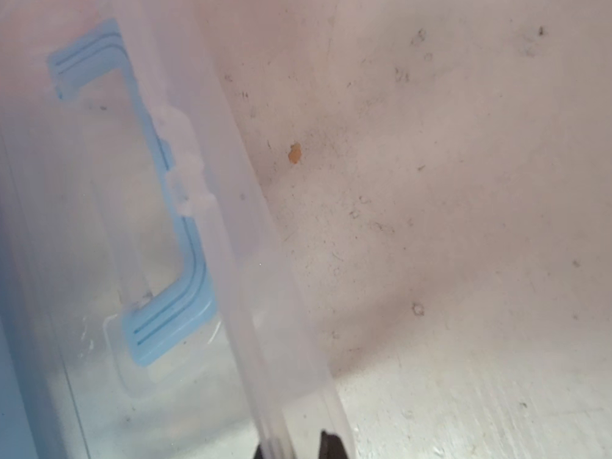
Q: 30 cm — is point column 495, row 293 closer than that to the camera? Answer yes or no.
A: yes
